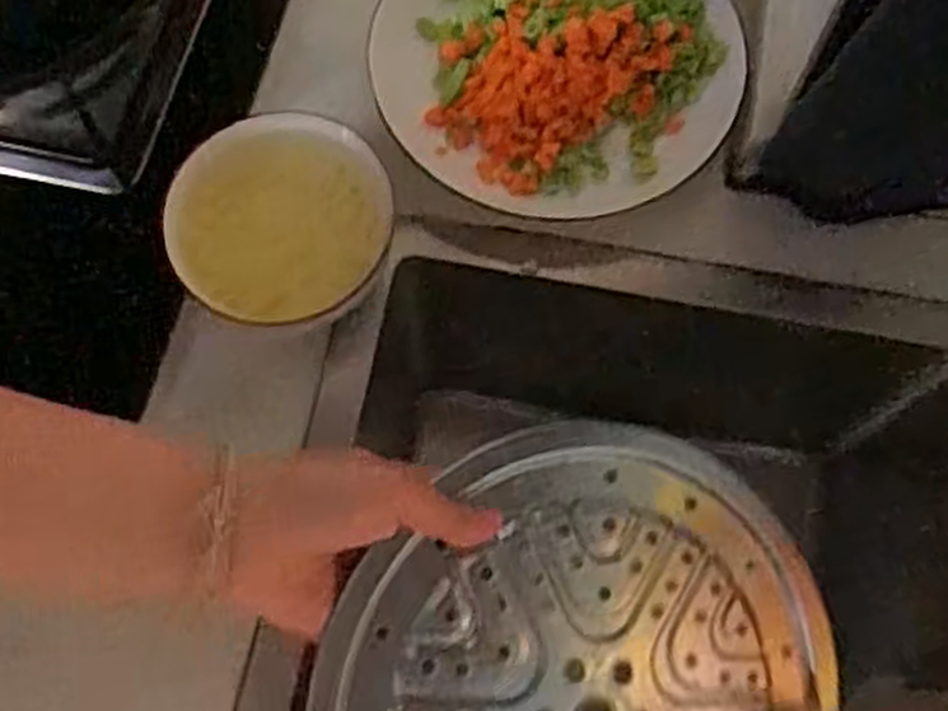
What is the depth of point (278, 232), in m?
0.49
